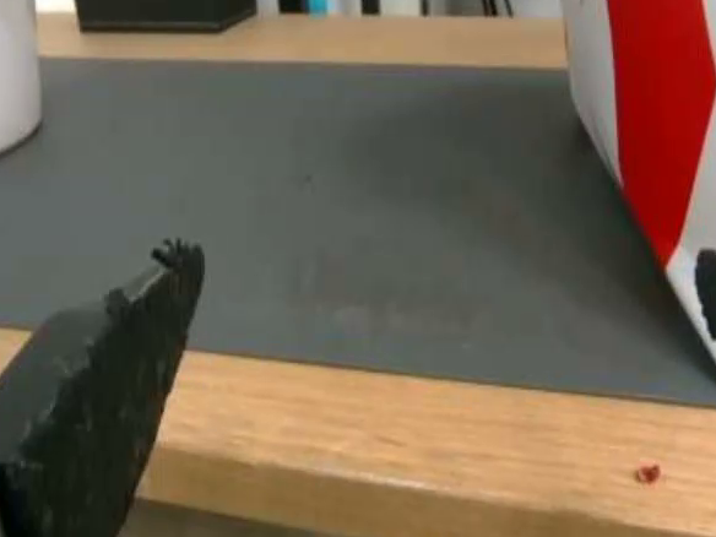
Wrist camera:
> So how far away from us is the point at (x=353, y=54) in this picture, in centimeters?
65.7
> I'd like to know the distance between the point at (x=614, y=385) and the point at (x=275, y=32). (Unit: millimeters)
620
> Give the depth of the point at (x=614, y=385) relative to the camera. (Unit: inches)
9.7
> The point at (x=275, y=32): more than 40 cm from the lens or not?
Yes
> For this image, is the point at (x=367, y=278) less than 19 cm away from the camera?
No
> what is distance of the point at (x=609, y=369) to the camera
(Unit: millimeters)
254
